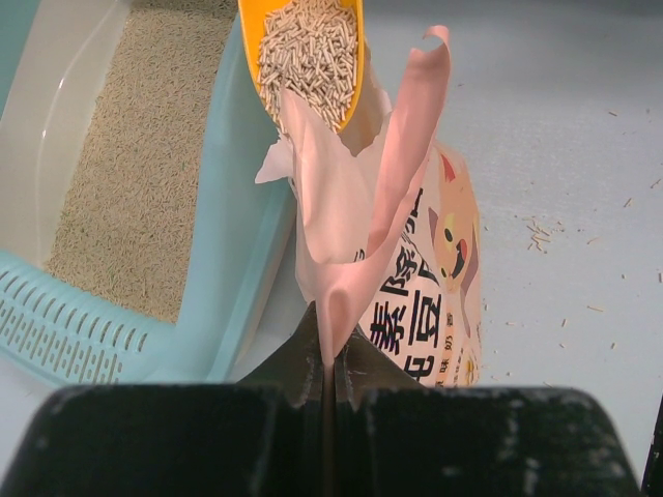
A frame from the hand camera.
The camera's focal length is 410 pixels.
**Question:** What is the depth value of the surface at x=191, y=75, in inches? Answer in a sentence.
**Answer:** The surface at x=191, y=75 appears at a camera distance of 17.7 inches.

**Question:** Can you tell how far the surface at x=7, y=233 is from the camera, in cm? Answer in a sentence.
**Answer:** In camera coordinates, the surface at x=7, y=233 has a depth of 42.3 centimeters.

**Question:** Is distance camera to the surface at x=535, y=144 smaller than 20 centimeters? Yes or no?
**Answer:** No

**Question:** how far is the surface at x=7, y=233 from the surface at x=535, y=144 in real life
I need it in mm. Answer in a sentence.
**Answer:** The Euclidean distance from the surface at x=535, y=144 to the surface at x=7, y=233 measures 533 millimeters.

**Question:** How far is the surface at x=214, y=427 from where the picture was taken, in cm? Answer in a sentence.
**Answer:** The z-distance from the camera to the surface at x=214, y=427 is 3.2 centimeters.

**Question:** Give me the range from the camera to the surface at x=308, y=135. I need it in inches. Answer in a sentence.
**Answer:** The camera sees the surface at x=308, y=135 at a depth of 4.8 inches.

